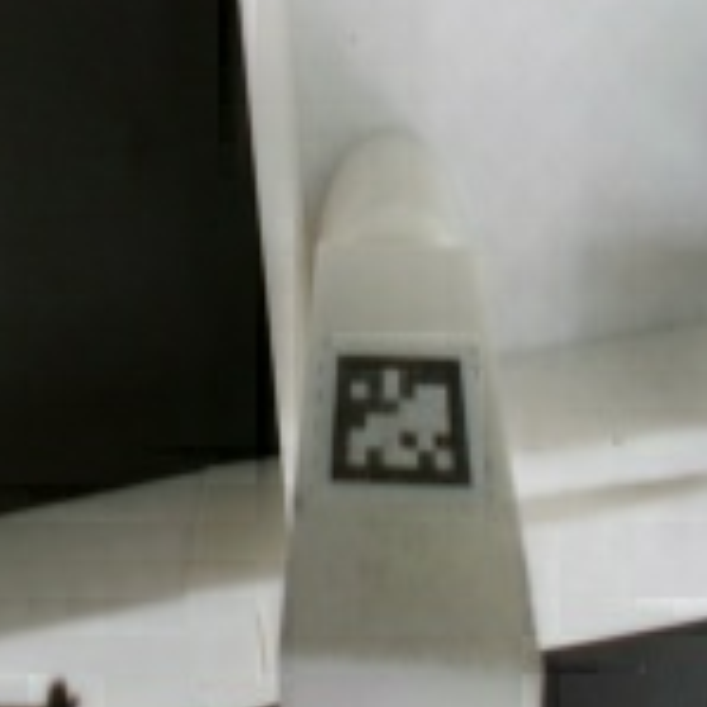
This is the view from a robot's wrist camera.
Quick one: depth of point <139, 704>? 18.0 centimetres
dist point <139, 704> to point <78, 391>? 4.7 centimetres
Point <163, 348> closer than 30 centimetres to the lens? yep
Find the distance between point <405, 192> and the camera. 15.7 centimetres
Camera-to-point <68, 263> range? 18.1 centimetres
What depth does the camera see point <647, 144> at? 17.3 centimetres
